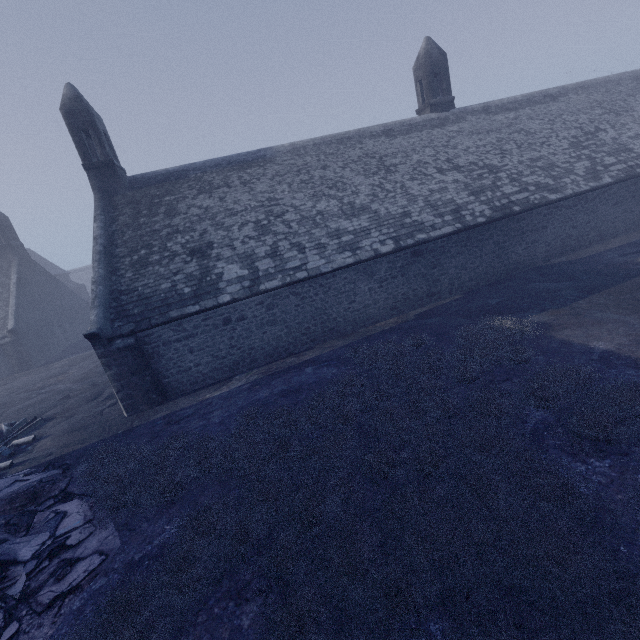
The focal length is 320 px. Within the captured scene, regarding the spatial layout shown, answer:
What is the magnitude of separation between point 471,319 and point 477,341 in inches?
103

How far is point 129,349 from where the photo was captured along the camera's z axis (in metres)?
11.0

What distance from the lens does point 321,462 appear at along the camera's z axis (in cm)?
624

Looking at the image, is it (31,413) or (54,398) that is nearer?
(31,413)

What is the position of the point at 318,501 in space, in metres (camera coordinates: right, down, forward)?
(-0.03, 3.11, 5.49)

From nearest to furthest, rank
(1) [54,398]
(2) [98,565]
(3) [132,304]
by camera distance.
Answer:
(2) [98,565]
(3) [132,304]
(1) [54,398]

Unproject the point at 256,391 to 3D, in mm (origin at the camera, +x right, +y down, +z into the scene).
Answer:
(-2118, 2384, 10672)

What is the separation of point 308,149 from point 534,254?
12732 millimetres

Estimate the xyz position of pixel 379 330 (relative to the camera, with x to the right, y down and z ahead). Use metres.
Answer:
(2.42, 0.43, 13.04)

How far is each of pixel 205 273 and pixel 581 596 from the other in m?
12.5

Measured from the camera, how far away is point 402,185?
1550 cm

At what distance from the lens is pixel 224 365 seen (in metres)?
12.4

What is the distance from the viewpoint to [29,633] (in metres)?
4.79

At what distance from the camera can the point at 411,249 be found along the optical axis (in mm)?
13656

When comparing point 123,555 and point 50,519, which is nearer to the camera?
point 123,555

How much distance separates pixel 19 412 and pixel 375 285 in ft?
57.7

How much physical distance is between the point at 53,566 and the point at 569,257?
2116cm

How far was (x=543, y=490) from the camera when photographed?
459 centimetres

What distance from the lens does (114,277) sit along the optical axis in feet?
40.3

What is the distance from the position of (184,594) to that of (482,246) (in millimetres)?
15557

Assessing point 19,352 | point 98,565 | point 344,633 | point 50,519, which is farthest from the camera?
point 19,352

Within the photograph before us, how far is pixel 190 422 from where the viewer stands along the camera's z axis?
9828mm

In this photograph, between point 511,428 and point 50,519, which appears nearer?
point 511,428
